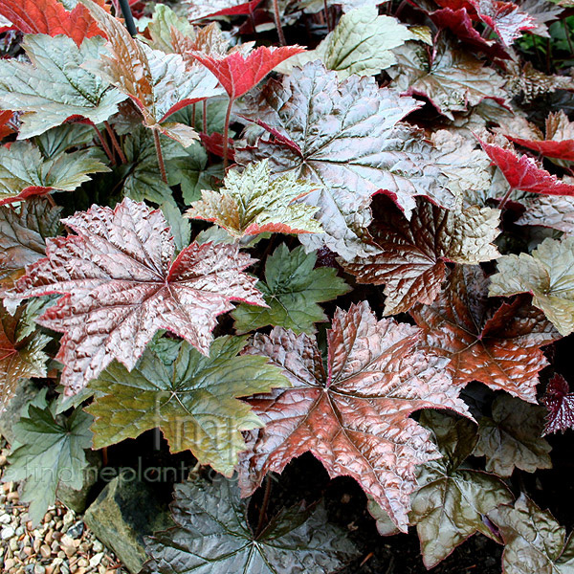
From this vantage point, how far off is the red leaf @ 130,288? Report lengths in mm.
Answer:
373 mm
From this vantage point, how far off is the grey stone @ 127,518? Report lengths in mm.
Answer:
482 mm
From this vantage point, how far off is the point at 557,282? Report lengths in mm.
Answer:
444 mm
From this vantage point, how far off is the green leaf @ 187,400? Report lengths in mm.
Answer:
392 mm
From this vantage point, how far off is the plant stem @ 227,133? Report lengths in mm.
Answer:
462 mm
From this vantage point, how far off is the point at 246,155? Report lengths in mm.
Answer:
444 mm
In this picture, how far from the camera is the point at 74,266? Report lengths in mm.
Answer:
366 mm
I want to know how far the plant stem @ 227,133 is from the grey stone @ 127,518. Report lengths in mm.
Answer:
248 mm
